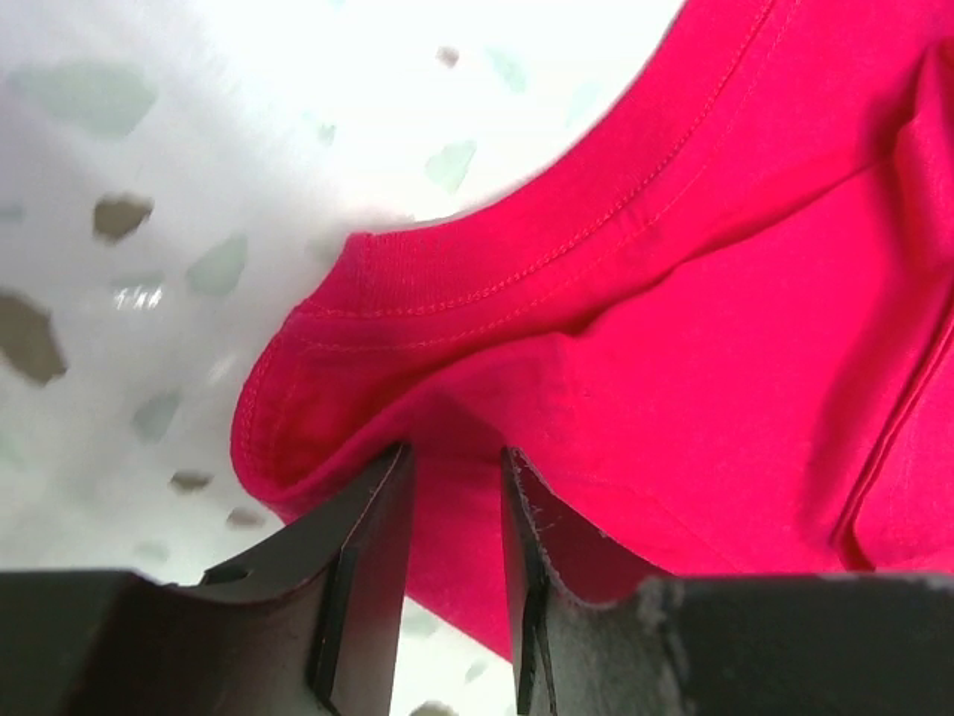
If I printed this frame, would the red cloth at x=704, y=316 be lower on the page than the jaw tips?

No.

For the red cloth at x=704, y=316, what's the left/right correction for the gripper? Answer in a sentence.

The left/right displacement of the red cloth relative to the tool tip is 6.9 cm to the right.

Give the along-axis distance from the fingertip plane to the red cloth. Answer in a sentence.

Along the tool axis, the red cloth sits beyond the tool tip by 3.5 cm.

